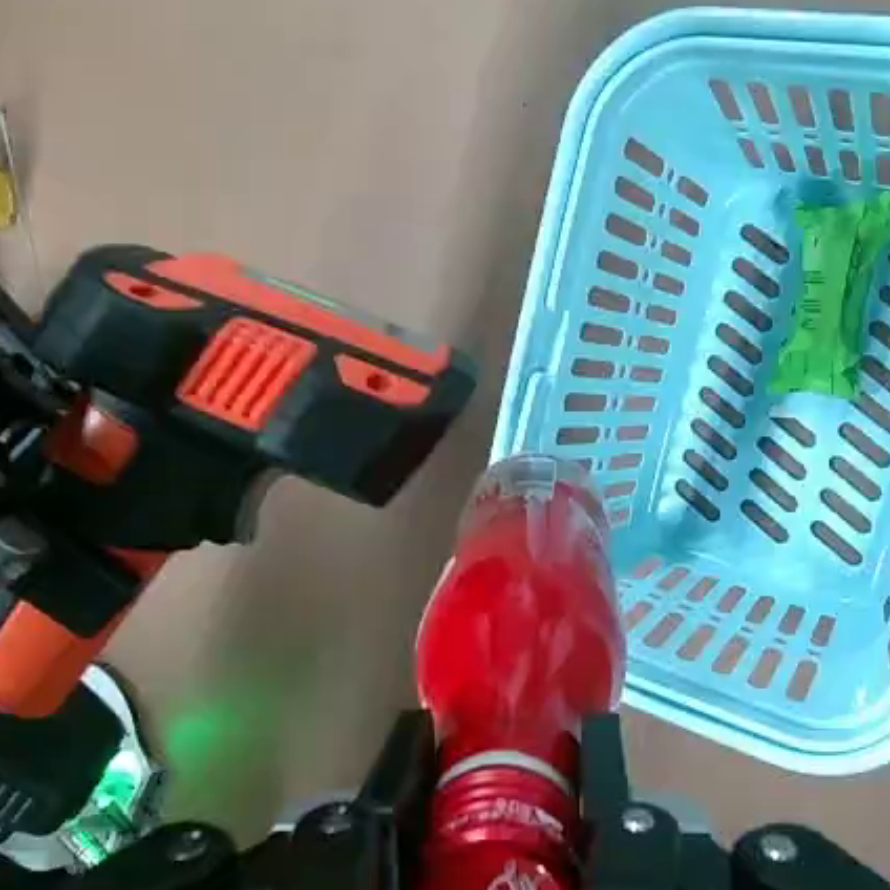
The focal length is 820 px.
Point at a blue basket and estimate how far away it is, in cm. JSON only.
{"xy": [807, 540], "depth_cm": 53.2}
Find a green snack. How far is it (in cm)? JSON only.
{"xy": [849, 236], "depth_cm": 46.9}
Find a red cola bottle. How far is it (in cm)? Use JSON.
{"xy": [521, 649], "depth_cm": 16.2}
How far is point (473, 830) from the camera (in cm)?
11.8
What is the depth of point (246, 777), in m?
0.772
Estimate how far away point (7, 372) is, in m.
0.224
